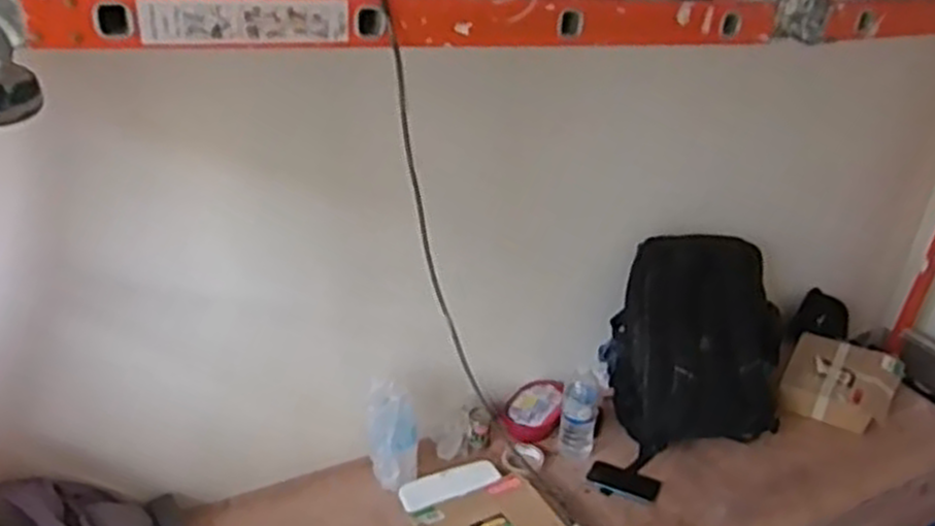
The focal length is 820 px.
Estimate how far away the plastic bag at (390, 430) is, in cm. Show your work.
Endpoints: (388, 380), (395, 492)
True size ≈ 23.7 cm
Size in the image = sqrt((395 - 388)^2 + (492 - 380)^2) = 112 px
Distance from the camera = focal length * true size / size in the image = 820 * 23.7 / 112 = 173.5 cm
